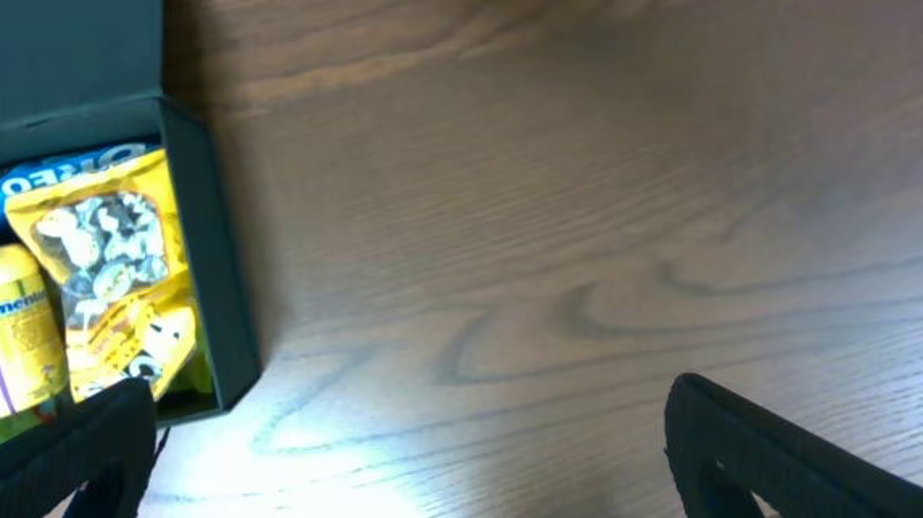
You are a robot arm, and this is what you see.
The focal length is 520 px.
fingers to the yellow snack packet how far ~28.0 cm
